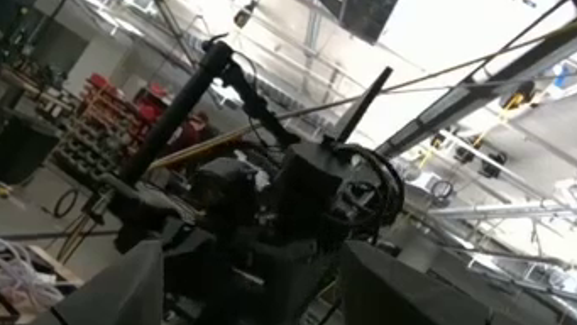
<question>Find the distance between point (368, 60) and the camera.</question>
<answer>4.75 m.</answer>
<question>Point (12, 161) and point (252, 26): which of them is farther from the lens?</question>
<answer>Point (252, 26).</answer>
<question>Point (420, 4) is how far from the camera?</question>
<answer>3.88 m.</answer>
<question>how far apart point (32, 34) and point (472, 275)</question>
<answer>4.26 m.</answer>
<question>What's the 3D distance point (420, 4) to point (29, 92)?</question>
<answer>2.94 m.</answer>
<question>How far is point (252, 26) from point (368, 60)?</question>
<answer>1.02 m.</answer>
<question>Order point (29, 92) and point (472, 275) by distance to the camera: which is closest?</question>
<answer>Point (29, 92).</answer>
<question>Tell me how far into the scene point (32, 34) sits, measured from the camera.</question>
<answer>4.32 m.</answer>
